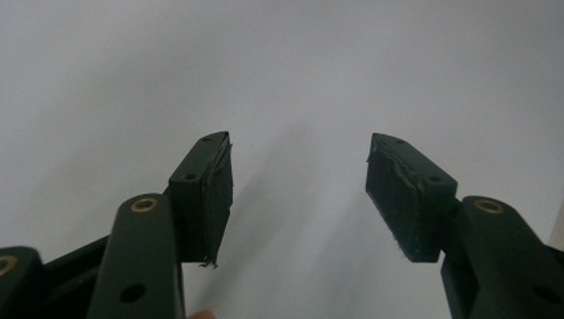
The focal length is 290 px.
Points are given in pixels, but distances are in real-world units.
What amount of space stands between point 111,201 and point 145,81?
0.206ft

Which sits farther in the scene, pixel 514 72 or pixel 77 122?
pixel 514 72

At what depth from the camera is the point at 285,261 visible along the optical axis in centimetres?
13.5

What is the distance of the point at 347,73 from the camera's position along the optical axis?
0.17m

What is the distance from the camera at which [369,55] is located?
176 millimetres

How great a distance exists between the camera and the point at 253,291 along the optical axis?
0.13 metres

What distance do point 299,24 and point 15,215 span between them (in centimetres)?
17.2

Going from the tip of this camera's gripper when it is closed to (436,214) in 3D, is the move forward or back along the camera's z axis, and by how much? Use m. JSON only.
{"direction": "back", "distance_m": 0.032}

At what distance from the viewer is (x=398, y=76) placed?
0.17 m

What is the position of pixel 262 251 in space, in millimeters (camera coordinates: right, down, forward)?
(-9, 43, 134)

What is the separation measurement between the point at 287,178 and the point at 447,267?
8.5cm

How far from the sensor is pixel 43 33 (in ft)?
0.49

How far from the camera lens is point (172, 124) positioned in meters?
0.14

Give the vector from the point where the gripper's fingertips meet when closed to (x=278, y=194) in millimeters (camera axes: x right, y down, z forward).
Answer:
(-6, 22, 35)

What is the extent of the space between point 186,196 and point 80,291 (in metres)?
0.03

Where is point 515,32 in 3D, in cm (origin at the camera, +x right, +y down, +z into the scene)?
(16.3, -8.9, 20.1)

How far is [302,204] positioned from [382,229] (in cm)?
4.3

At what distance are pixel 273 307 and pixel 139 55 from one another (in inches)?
5.66

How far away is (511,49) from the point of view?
0.20 m

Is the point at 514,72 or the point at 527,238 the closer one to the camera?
the point at 527,238

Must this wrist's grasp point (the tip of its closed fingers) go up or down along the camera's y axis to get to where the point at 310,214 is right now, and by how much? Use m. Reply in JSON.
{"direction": "down", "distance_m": 0.032}

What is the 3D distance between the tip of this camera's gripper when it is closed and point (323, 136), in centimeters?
5.2

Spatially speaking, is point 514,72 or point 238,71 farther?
point 514,72

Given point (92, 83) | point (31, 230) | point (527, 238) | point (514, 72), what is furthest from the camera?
point (514, 72)

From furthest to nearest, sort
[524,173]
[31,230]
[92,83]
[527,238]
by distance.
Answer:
[524,173] → [92,83] → [31,230] → [527,238]

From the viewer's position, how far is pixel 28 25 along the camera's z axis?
0.486 ft

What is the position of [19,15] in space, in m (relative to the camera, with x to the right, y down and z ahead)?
(-0.136, -0.075, 0.149)
